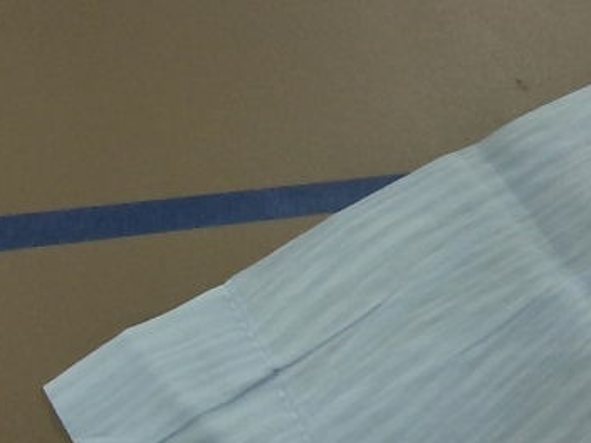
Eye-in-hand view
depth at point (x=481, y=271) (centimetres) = 21
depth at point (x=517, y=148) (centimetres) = 23
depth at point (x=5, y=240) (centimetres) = 19
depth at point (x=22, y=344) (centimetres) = 18
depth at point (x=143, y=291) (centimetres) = 19
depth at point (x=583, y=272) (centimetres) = 22
